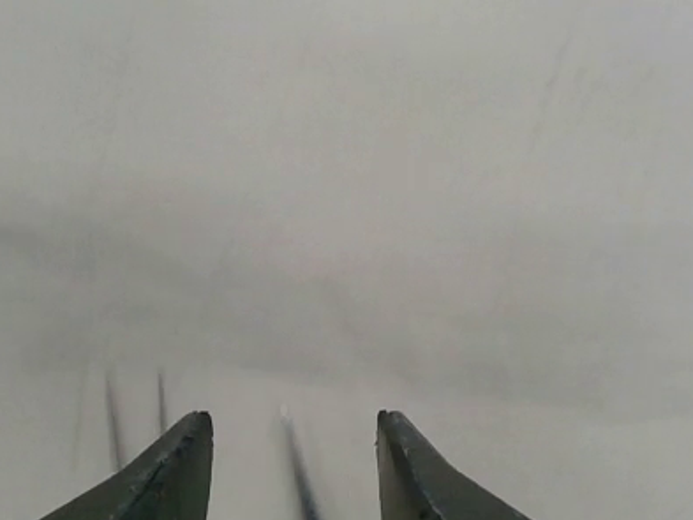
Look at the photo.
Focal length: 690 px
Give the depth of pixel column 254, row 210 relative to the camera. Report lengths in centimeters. Maybe 22.7 cm.
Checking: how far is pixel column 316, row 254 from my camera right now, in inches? Maybe 9.1 in.
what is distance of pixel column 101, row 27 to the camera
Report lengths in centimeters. 21.8 cm or so.
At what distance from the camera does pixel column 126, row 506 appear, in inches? Around 3.5 in.
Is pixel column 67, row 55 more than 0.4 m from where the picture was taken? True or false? false
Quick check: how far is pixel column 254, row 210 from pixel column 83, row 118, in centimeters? Around 6.1 cm.
